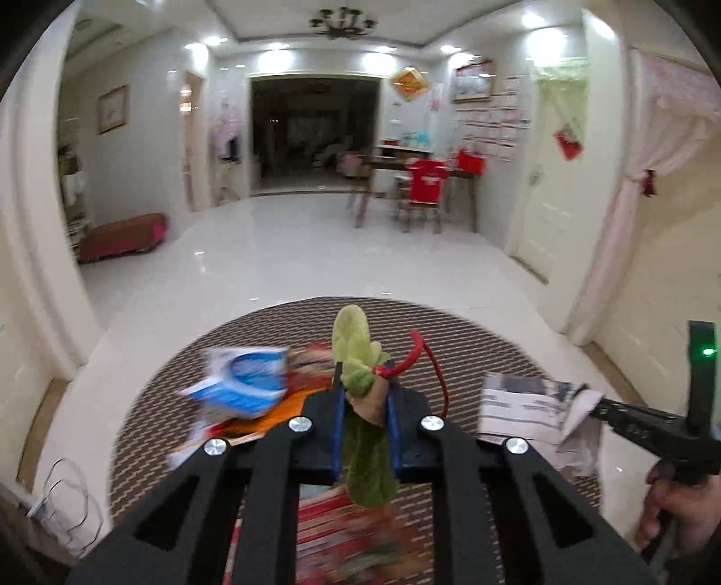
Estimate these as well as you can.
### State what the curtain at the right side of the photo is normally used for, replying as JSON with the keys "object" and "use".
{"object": "curtain", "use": "covering a doorway or window for privacy or shade"}

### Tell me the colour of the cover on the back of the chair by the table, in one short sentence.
The cover on the chair is red.

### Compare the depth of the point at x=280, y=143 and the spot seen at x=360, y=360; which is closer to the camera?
The spot seen at x=360, y=360

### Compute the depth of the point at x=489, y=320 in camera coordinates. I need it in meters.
1.75 m

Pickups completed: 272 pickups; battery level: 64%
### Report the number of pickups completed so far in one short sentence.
So far, 272 pickups have been completed.

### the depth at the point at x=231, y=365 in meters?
0.30 m

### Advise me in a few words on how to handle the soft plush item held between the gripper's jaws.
Squeeze gently and lower it slowly.

